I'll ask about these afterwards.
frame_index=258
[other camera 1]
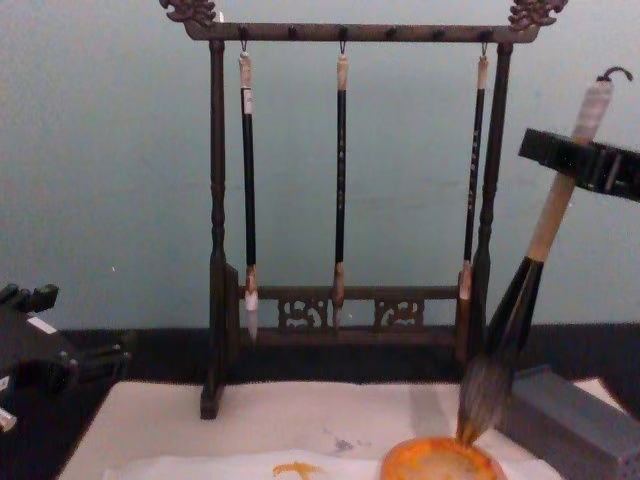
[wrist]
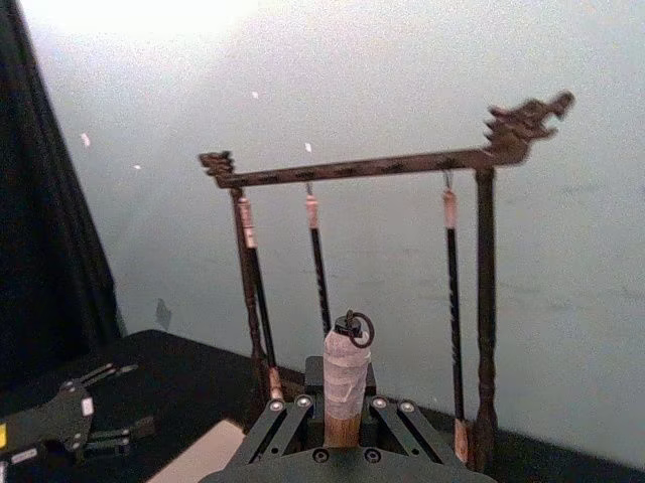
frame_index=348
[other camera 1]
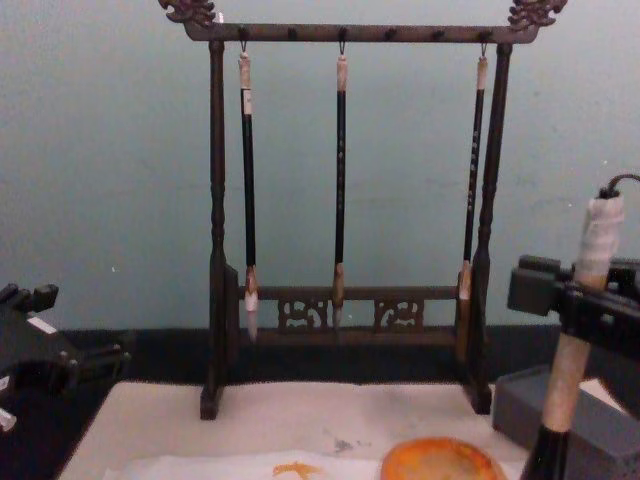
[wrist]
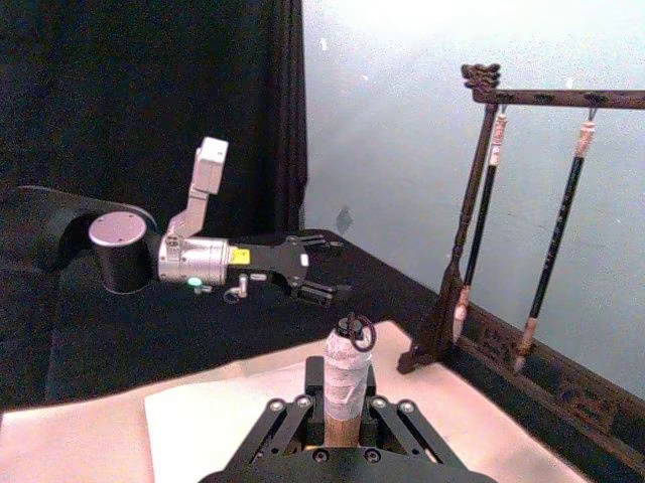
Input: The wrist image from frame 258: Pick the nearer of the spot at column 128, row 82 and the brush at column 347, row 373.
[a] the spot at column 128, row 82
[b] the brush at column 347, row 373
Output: [b]
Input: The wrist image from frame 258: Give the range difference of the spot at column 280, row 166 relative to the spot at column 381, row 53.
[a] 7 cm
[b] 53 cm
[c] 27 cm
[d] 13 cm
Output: [d]
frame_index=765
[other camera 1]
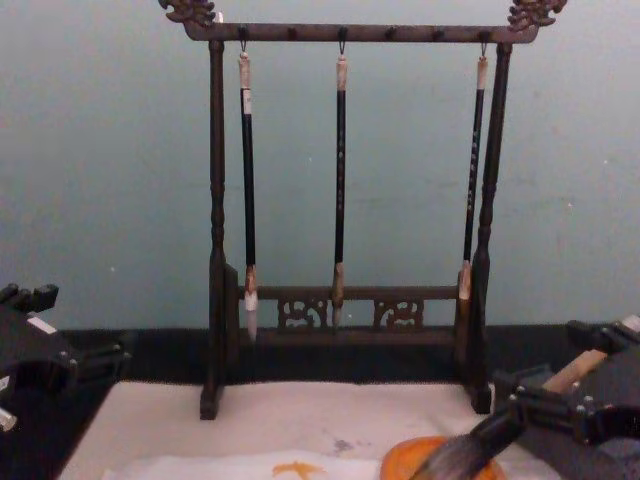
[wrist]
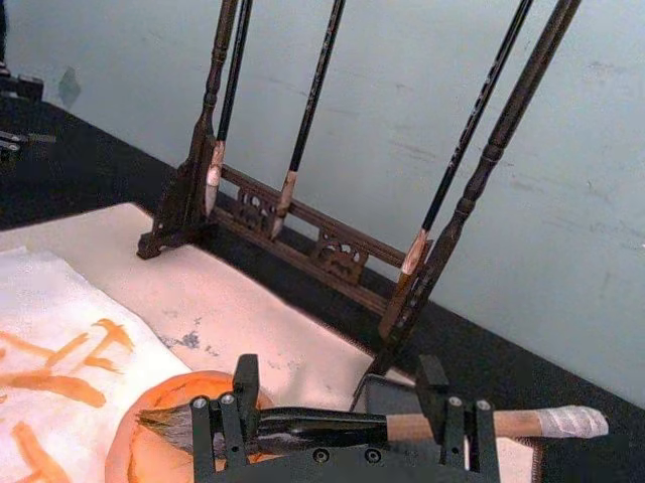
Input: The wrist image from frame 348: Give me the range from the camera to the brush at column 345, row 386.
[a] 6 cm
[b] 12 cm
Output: [b]
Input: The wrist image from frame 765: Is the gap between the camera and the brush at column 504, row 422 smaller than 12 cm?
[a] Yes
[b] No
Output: [b]
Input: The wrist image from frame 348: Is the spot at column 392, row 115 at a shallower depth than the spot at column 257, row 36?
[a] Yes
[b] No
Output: [a]
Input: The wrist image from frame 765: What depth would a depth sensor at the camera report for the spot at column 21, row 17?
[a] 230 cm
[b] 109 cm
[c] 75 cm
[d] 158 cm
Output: [c]
